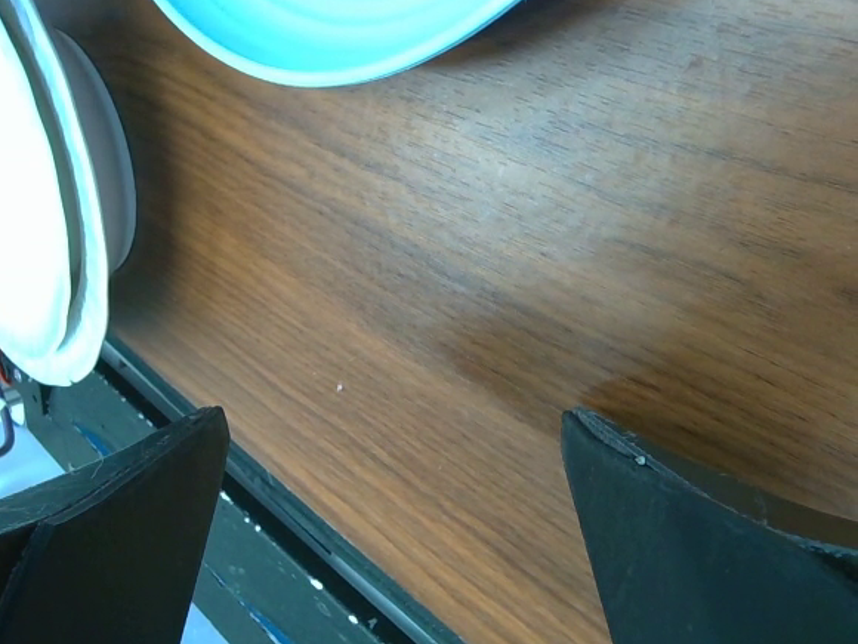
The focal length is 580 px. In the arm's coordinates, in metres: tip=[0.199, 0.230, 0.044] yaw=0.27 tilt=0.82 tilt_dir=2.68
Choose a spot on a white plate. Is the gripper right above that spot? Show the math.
White plate: at (0, 176)
Going straight down, the gripper lands at: (466, 374)
Gap right in the image ~ -0.206 m
Gap up in the image ~ 0.051 m
Image right, in the arm's axes = (cos(yaw), sin(yaw)) = (cos(0.27), sin(0.27)) = (0.964, 0.267)
Image up, in the arm's axes = (-sin(yaw), cos(yaw)) = (-0.267, 0.964)
Move = gap right * image right + gap up * image up = -0.206 * (0.964, 0.267) + 0.051 * (-0.267, 0.964) = (-0.212, -0.006) m
Target = tip + move = (0.199, 0.230) + (-0.212, -0.006) = (-0.013, 0.224) m
Distance to move = sqrt((-0.212)**2 + (-0.006)**2) = 0.212 m
Lined up (within 0.02 m)? 0.212 >= 0.02, so no
